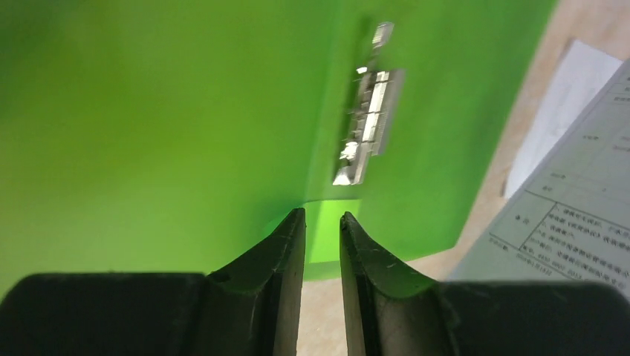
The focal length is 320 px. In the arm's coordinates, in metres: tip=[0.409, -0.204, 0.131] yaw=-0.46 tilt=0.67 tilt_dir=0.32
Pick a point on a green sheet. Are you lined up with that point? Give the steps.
Green sheet: at (174, 104)
Spot straight below the gripper: (247, 152)
Error right in the picture ≈ -0.044 m
Error up in the picture ≈ 0.040 m
Picture right, in the arm's axes = (cos(yaw), sin(yaw)) = (cos(-0.46), sin(-0.46)) = (0.896, -0.444)
Picture up, in the arm's axes = (-sin(yaw), cos(yaw)) = (0.444, 0.896)
Move = error right * picture right + error up * picture up = -0.044 * (0.896, -0.444) + 0.040 * (0.444, 0.896) = (-0.022, 0.055) m
New position = tip + move = (0.409, -0.204) + (-0.022, 0.055) = (0.387, -0.149) m
Length of the move = sqrt((-0.022)^2 + 0.055^2) = 0.059 m
Lined up (within 0.02 m)? 0.059 >= 0.02, so no
